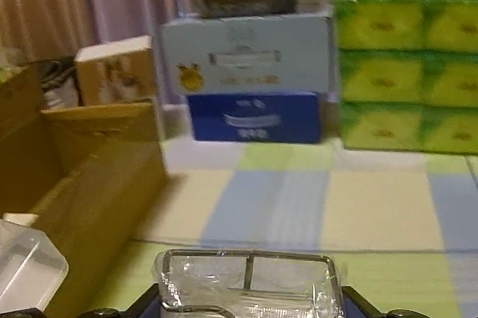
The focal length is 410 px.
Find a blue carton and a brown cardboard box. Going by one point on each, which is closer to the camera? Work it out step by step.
Blue carton: at (219, 117), depth: about 68.4 cm
Brown cardboard box: at (86, 168), depth: about 39.7 cm
Compare the depths: 39.7 < 68.4
Closer to the camera: brown cardboard box
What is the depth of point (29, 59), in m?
1.774
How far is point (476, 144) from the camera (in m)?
0.572
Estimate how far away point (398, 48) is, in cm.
53.4
